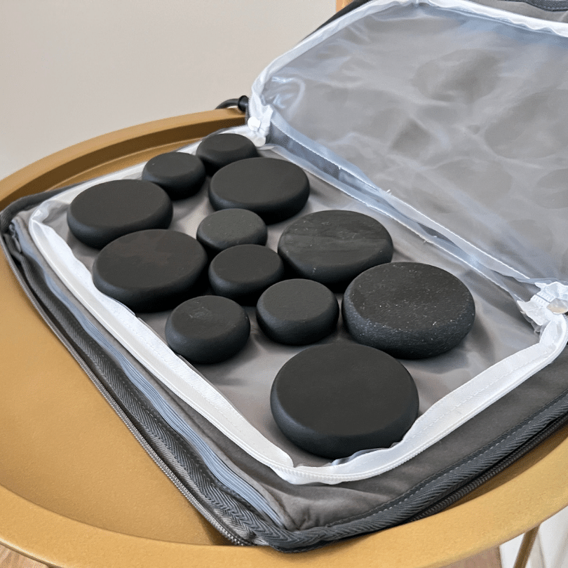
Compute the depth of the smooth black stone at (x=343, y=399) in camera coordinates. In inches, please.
17.9 inches

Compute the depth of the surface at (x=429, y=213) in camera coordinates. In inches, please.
23.2 inches

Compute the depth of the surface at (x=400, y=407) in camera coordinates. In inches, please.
17.8 inches

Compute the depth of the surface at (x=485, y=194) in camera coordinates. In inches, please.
22.5 inches

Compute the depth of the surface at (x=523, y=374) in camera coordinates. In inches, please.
18.9 inches

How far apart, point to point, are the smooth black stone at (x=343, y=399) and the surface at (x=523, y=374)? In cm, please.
10.0 centimetres

